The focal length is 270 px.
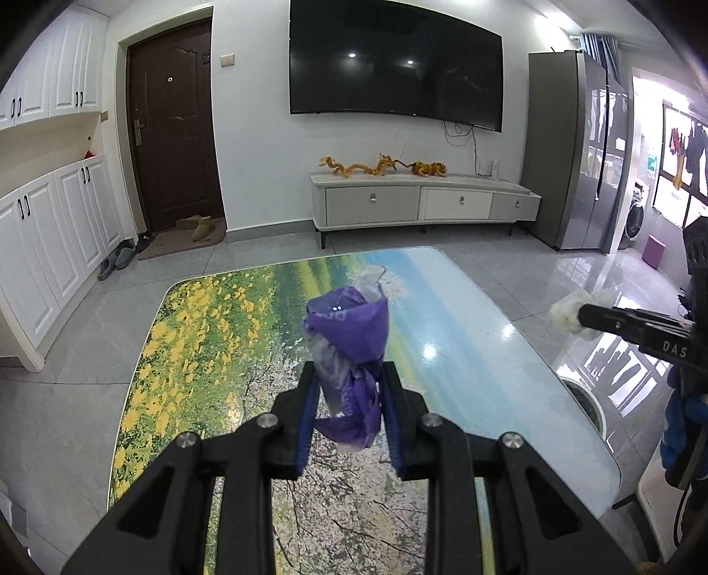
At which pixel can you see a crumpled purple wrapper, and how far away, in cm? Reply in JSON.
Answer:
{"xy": [348, 350], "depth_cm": 10.4}

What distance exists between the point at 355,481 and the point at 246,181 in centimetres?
176.5

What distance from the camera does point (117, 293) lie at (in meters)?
1.269

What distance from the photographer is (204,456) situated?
0.063m

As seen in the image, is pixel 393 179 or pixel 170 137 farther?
pixel 170 137

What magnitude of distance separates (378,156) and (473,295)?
150.6cm

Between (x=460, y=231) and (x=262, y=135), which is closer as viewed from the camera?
(x=262, y=135)

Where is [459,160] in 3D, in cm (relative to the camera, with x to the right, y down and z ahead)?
(82.8, -104.2, 175.5)

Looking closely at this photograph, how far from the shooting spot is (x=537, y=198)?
1.761 m

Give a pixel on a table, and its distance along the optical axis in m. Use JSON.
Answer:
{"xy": [213, 336], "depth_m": 0.363}

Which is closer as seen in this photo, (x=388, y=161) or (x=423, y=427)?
(x=423, y=427)

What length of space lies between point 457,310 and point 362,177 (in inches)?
52.72

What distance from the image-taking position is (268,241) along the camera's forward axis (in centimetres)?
176.0

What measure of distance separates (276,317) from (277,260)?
47.14 inches

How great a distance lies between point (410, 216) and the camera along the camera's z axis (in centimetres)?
164.8

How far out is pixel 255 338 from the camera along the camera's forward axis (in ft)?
1.196

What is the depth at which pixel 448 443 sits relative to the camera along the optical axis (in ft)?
0.213

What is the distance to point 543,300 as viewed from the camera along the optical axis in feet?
3.970

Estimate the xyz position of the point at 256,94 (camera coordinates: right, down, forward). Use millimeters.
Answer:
(-565, -1227, 1230)
